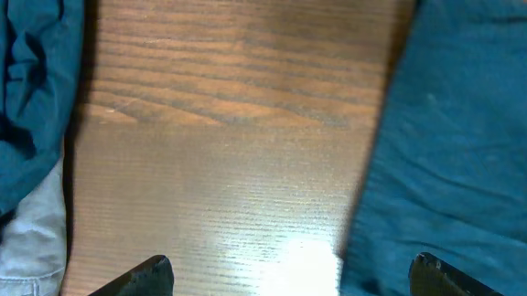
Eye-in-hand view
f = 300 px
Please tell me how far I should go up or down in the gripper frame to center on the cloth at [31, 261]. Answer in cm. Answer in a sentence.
In the gripper frame, the vertical correction needed to align with the cloth at [31, 261] is 10.5 centimeters down.
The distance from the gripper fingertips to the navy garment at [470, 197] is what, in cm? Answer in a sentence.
The Euclidean distance from the gripper fingertips to the navy garment at [470, 197] is 22.3 centimeters.
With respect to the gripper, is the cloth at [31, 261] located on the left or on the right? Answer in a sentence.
Horizontally, the cloth at [31, 261] is offset from the gripper to the left.
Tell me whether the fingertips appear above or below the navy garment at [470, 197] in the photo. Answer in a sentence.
In the photo, the fingertips are below the navy garment at [470, 197].
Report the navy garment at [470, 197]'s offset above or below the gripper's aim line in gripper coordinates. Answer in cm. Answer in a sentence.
The up/down offset of the navy garment at [470, 197] from the tool axis, in the tool frame, is 6.6 centimeters down.
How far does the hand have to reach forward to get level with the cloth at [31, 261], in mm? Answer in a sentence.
Moving straight along its axis, the tool tip reaches the level of the cloth at [31, 261] after 110 millimeters.
